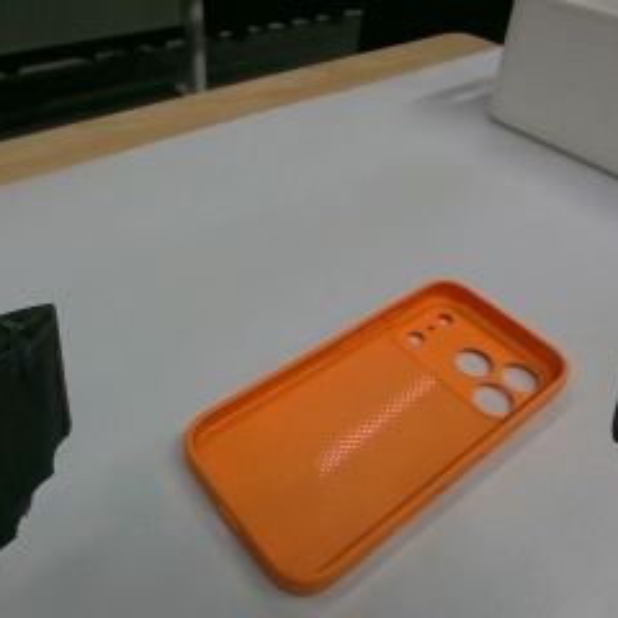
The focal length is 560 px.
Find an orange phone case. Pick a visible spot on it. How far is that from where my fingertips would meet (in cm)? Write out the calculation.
Where the fingertips would meet: at (336, 346), depth ≈ 11.4 cm
Orange phone case: at (330, 449), depth ≈ 21.1 cm
Forward = object depth - fingertip depth = 21.1 - 11.4 = 9.7 cm
Right of the fingertips ≈ 0.6 cm
Down from the fingertips ≈ 4.5 cm
Distance = sqrt(forward^2 + right^2 + down^2) = sqrt(9.7^2 + 0.6^2 + 4.5^2) = 10.7 cm
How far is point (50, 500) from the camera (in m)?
0.191
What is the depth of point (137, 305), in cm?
26.5
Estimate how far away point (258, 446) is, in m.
0.211
